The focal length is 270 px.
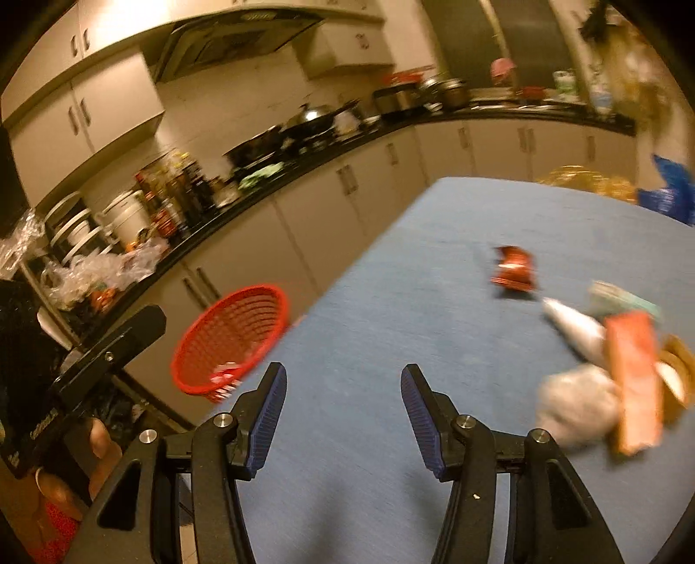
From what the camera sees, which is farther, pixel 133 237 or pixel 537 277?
pixel 133 237

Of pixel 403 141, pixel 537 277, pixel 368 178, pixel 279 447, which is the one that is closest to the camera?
pixel 279 447

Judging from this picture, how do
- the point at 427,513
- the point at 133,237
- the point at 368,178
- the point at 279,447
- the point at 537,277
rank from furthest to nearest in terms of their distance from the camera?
the point at 368,178 → the point at 133,237 → the point at 537,277 → the point at 279,447 → the point at 427,513

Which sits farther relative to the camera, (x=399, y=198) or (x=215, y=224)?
(x=399, y=198)

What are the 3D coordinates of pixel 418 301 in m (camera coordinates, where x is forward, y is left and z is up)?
(0.280, -0.083, -0.002)

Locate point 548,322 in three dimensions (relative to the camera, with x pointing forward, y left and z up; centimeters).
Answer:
(19.8, -19.7, -2.2)

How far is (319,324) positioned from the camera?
0.304m

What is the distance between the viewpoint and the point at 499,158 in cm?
119.4

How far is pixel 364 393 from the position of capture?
0.219m

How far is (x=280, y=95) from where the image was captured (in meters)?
1.269

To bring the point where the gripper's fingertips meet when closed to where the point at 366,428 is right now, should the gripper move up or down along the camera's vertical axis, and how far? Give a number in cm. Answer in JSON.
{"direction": "down", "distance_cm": 6.6}

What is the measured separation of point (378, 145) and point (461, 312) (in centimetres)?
128.9

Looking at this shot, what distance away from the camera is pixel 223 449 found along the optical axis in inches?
2.42

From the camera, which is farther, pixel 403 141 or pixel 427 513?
pixel 403 141

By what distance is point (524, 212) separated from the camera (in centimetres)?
33.7

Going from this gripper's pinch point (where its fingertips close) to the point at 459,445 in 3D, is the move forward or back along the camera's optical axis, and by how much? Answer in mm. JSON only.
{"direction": "back", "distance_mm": 66}

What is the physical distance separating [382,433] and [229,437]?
0.489 ft

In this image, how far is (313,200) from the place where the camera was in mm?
1035

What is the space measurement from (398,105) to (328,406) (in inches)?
69.39

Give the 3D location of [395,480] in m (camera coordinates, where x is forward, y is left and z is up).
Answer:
(0.154, -0.038, -0.128)

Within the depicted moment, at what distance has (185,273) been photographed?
735 millimetres

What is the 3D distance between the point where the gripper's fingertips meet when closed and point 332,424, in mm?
102

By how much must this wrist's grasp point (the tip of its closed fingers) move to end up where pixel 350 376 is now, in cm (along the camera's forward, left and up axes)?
(10.8, -0.6, -3.4)

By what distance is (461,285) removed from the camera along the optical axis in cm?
27.6

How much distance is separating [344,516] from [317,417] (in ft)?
0.298

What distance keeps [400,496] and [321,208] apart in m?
1.076

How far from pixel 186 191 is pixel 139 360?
585 mm
